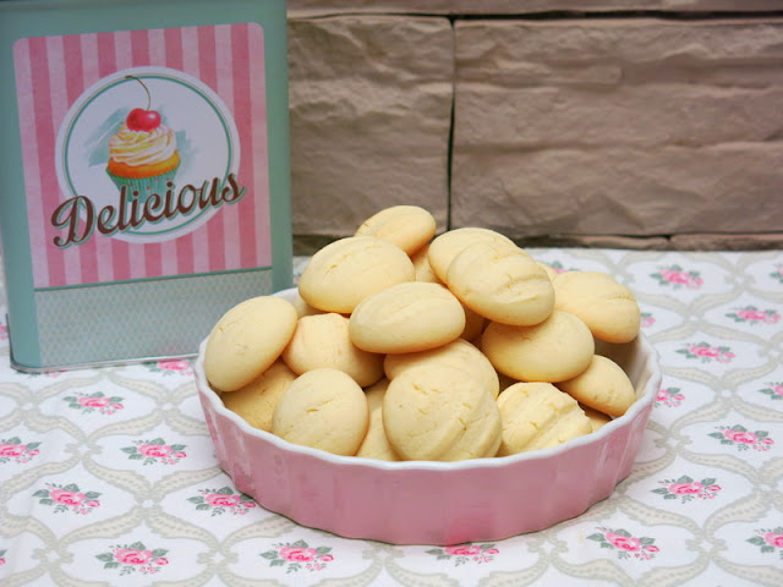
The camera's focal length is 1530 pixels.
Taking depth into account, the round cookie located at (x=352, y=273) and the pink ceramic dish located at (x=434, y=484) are 9 cm apart.
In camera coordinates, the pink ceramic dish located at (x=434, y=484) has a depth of 49 cm.
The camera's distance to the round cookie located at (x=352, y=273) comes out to 55 cm.
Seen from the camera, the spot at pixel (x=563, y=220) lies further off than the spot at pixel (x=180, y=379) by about 14 cm.
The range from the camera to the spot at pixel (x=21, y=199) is 59 cm.
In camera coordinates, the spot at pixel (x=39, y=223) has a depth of 60 cm.
